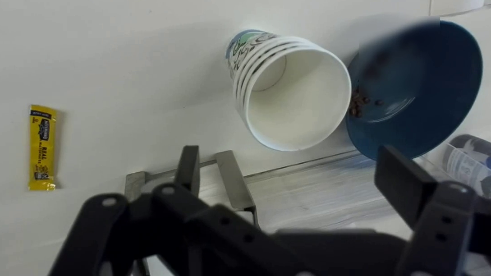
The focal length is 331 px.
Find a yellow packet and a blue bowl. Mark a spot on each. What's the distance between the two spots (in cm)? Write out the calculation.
Yellow packet: pixel (42, 147), depth ~ 37.0 cm
Blue bowl: pixel (444, 105), depth ~ 42.4 cm
Offset across the image ~ 48.6 cm
Depth offset = 42.4 - 37.0 = 5.4 cm
Distance = sqrt(offset across the image**2 + depth offset**2) = sqrt(48.6**2 + 5.4**2) = 48.9 cm
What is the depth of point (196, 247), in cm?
9.5
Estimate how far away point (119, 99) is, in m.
0.371
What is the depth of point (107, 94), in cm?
36.6
